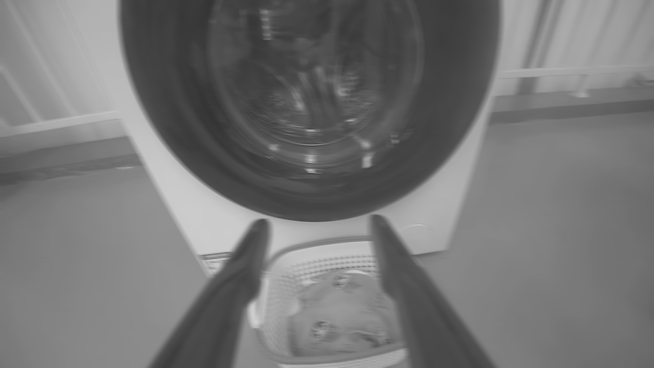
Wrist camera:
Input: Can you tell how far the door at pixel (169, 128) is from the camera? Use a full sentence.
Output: The scene depth at the door at pixel (169, 128) is 13.7 inches.
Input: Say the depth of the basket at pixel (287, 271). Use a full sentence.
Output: The distance between the camera and the basket at pixel (287, 271) comes out to 20.9 inches.
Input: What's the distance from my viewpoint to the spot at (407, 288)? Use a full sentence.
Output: The camera is separated from the spot at (407, 288) by 3.0 inches.
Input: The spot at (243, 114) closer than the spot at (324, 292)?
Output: Yes.
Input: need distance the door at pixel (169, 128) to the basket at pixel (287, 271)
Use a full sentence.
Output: Measured in 3D, the distance from the door at pixel (169, 128) to the basket at pixel (287, 271) is 13.7 inches.
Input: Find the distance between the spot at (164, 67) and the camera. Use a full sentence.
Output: In this image, the depth of the spot at (164, 67) is roughly 12.2 inches.
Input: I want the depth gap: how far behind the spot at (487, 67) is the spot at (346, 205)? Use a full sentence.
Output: Taking the spot at (487, 67) as the reference, the spot at (346, 205) is farther away by 4.8 inches.
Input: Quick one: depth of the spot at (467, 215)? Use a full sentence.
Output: Seen from the camera, the spot at (467, 215) lies at a depth of 29.0 inches.
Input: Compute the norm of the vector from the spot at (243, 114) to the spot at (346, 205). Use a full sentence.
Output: The spot at (243, 114) and the spot at (346, 205) sit about 8.9 inches from each other.
